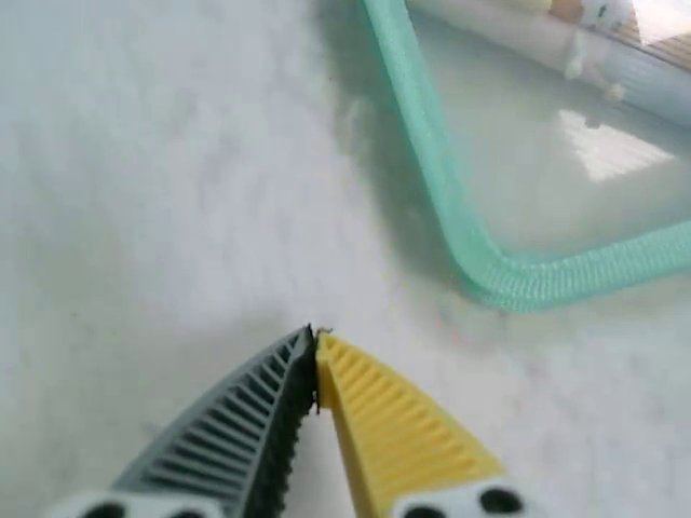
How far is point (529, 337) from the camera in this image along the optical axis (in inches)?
5.47

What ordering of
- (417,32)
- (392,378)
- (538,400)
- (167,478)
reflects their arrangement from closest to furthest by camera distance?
1. (167,478)
2. (392,378)
3. (538,400)
4. (417,32)

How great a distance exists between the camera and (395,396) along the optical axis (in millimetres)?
106

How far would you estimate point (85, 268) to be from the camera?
0.529 ft

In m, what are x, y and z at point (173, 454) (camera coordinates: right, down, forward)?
(-0.032, 0.035, 0.089)

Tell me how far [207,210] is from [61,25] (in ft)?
0.30

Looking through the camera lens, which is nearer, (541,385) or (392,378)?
(392,378)

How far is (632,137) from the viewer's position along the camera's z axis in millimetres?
143

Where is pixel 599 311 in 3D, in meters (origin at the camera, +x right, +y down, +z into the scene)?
(0.071, 0.014, 0.137)

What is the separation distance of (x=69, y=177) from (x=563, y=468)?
0.18 meters

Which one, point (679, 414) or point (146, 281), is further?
point (146, 281)

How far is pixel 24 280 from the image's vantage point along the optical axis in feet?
0.54

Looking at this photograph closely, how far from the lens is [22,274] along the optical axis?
6.46 inches

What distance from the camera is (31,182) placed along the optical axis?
0.17 meters

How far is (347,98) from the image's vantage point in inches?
6.25

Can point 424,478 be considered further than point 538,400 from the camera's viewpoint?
No

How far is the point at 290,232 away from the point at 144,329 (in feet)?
0.18

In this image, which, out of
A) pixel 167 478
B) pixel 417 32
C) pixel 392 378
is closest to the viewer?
pixel 167 478

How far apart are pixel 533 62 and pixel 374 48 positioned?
0.165ft

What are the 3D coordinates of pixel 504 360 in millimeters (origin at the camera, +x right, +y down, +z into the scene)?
(45, 29, 139)

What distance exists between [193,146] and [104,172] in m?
0.03

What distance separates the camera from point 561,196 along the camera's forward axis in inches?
5.60

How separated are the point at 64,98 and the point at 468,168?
0.14 meters
